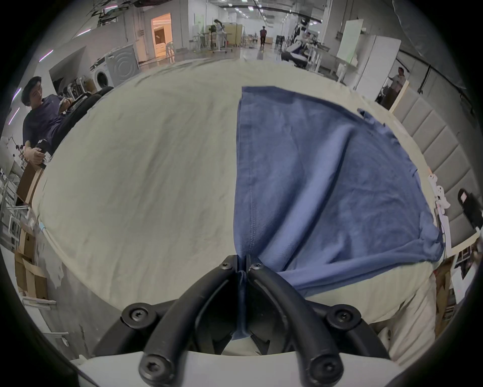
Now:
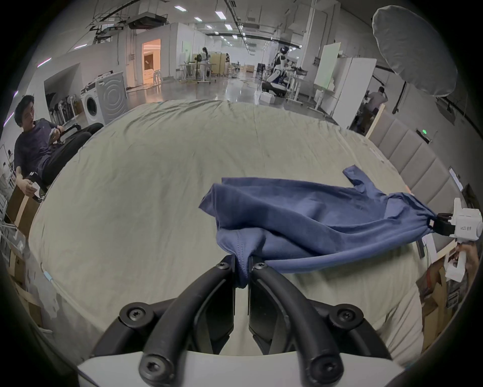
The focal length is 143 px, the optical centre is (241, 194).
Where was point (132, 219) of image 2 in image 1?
[129, 146]
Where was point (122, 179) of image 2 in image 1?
[127, 117]
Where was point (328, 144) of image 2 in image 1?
[351, 103]
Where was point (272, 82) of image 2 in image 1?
[292, 52]
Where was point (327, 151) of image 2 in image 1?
[351, 107]
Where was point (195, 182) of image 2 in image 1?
[204, 109]
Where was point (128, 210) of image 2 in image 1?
[127, 139]
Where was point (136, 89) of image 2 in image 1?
[149, 62]
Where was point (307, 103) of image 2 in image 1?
[329, 76]
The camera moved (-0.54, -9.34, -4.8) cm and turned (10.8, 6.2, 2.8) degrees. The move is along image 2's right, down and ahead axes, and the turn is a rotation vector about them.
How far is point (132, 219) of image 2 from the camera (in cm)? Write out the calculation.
In image 1: (129, 146)
Lens distortion: too large to triangulate
Depth ≈ 24.3 cm
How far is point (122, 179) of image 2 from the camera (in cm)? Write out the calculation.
In image 1: (127, 117)
Lens distortion: too large to triangulate
Depth ≈ 30.5 cm
